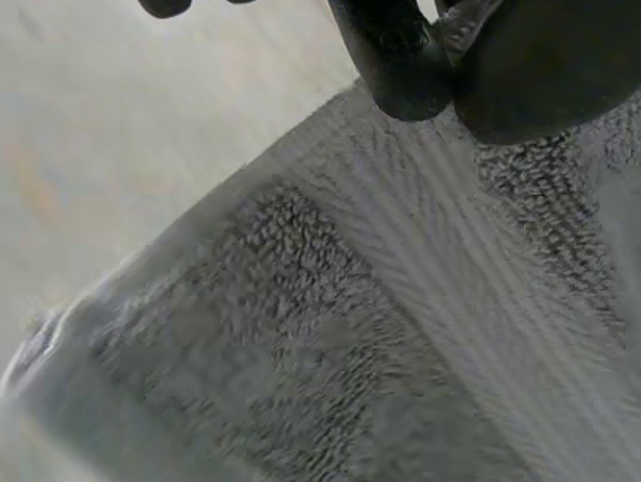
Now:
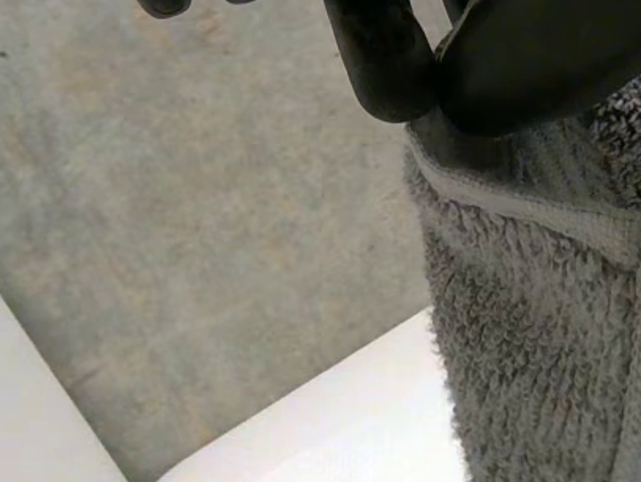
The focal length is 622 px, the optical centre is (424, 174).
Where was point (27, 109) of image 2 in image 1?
[18, 434]
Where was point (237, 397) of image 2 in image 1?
out of view
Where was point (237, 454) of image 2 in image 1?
out of view
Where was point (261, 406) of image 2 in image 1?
out of view
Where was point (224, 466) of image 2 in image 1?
out of view
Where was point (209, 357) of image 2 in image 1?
out of view
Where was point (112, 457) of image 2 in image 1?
out of view
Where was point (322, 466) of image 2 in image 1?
out of view
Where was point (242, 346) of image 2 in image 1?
out of view
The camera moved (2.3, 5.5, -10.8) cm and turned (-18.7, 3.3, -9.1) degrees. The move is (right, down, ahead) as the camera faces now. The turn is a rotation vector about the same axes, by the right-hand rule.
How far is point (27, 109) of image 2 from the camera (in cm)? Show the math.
In image 1: (18, 434)
Lens distortion: small
Corrected for the turn = (18, 434) rotated by (18.7, -3.3, 9.1) degrees = (-27, 157)
Disparity in x = -27 - 27 = -54 px
Pixels from centre = -27 - 424 = -451 px
Depth = (focal length * move right - pixels from centre * move ahead) / disparity = (622 * 2.3 - (-451) * (-10.8)) / (-54) = (1430.6 - 4870.8) / (-54) = -3440.2 / (-54) = 63.7 cm
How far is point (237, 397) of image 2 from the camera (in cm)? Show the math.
In image 1: out of view, so can't triangulate
Estimated depth ≈ 70.9 cm
